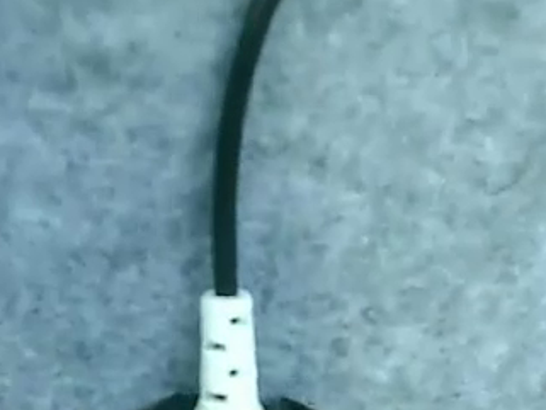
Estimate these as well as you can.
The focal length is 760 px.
Measured from the camera, the surface at [381, 16] is 12.2 cm away.
The surface at [446, 230] is at a depth of 13.1 cm.
The surface at [31, 291] has a depth from the camera of 12.4 cm.
The surface at [288, 84] lies at roughly 12.2 cm from the camera.
The surface at [419, 400] has a depth from the camera of 13.7 cm.
Judging by eye, the surface at [371, 315] is 13.3 cm from the camera.
